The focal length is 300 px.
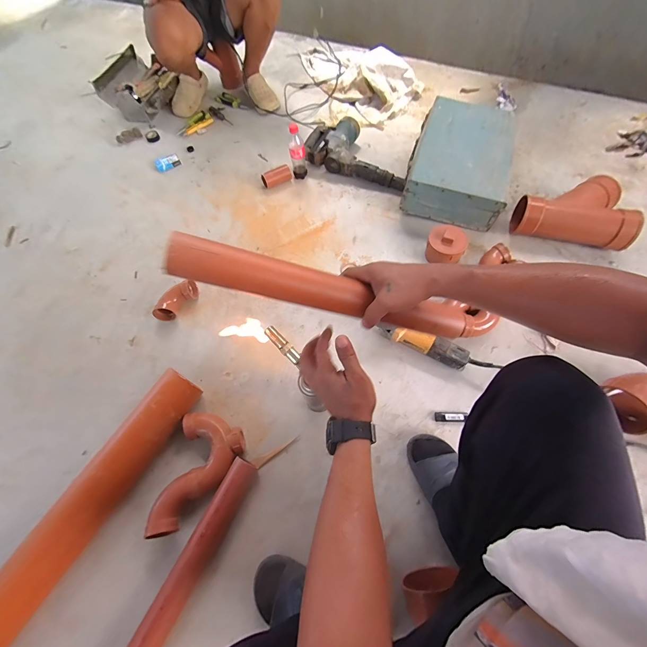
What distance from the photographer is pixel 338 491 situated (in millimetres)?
338

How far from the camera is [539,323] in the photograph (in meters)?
0.35

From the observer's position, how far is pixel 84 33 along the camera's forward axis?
5.670 ft

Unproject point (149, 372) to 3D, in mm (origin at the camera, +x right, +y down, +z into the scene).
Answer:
(-475, 133, 826)

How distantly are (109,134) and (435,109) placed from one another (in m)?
1.32

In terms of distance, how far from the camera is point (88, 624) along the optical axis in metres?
0.59

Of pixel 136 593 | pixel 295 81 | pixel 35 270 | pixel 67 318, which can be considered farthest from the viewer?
pixel 295 81

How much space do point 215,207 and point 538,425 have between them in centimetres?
111.6

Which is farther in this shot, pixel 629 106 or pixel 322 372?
pixel 629 106

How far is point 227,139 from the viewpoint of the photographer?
1254 millimetres

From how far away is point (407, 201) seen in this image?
0.96m

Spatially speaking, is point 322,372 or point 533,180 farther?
point 533,180

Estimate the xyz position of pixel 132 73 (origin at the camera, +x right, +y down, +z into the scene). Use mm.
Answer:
(-856, -1122, 1357)

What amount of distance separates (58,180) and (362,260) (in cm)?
122.2

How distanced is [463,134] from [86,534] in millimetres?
1481

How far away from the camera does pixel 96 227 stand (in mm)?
1072

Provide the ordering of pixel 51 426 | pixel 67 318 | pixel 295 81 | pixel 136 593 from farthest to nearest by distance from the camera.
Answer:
pixel 295 81 > pixel 67 318 > pixel 51 426 > pixel 136 593

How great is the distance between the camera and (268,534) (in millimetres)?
607

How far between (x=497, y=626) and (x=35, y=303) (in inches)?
50.48

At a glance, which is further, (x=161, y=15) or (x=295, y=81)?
(x=295, y=81)

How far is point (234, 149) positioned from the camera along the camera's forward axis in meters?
1.23

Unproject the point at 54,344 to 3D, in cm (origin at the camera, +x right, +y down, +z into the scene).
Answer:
(-76.6, 6.0, 86.1)

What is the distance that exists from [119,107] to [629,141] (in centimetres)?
196.7
